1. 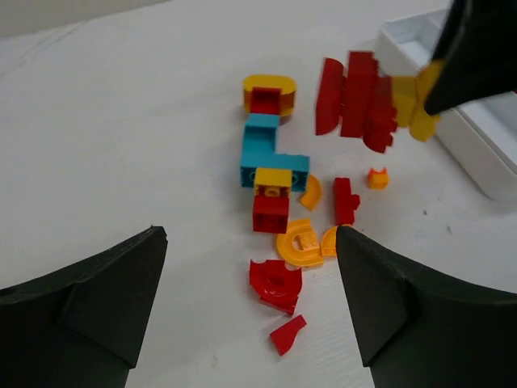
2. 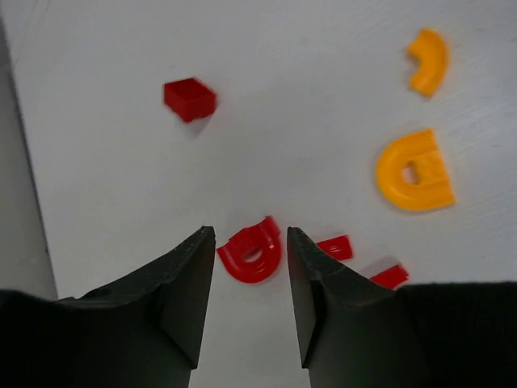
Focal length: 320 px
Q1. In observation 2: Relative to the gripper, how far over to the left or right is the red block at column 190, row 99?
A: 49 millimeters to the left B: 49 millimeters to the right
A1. A

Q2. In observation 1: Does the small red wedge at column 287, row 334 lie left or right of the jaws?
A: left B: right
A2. B

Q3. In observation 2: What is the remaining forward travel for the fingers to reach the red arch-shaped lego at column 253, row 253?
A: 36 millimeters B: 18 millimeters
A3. A

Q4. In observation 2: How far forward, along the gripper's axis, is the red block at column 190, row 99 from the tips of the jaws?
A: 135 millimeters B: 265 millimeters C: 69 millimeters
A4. A

